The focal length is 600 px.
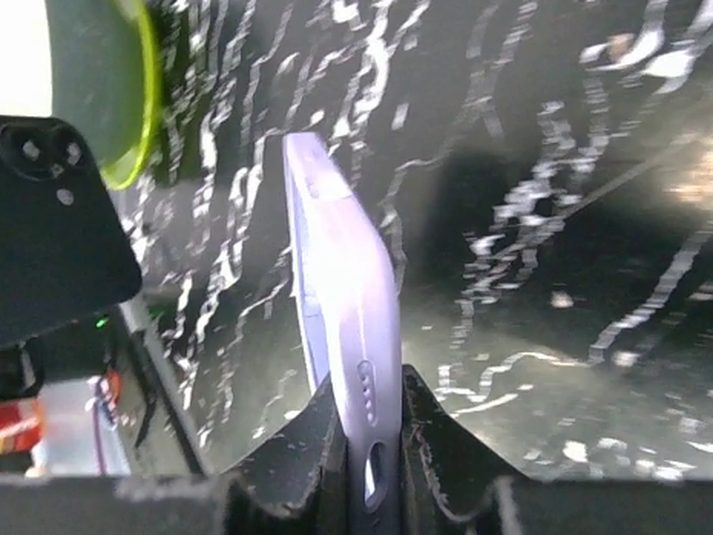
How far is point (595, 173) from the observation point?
7.01 inches

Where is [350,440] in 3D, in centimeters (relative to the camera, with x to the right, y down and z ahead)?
(-0.1, 2.9, 9.8)

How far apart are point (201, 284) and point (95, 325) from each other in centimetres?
18.6

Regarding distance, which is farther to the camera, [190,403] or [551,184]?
[190,403]

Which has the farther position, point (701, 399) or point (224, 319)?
point (224, 319)

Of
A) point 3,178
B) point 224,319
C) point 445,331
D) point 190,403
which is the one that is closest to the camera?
point 3,178

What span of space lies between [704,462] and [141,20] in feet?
1.348

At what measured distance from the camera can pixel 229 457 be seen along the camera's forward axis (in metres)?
0.394

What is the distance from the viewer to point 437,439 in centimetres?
9.3

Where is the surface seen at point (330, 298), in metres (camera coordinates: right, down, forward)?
(-0.004, 0.005, 0.095)

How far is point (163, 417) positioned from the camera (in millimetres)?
483

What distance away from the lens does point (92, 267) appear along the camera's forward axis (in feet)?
0.684

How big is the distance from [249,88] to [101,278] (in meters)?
0.169

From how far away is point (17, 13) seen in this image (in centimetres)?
39.3

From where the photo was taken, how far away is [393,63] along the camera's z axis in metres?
0.246

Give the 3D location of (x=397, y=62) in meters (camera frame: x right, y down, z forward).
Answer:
(0.017, -0.082, 0.244)

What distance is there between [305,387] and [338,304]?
22.7cm

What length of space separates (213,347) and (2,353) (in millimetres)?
195

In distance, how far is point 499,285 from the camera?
20.9cm

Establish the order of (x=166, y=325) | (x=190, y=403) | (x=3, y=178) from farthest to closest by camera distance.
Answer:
(x=166, y=325) > (x=190, y=403) > (x=3, y=178)

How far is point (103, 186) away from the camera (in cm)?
22.1

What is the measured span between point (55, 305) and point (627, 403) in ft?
0.590

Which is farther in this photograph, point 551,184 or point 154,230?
point 154,230
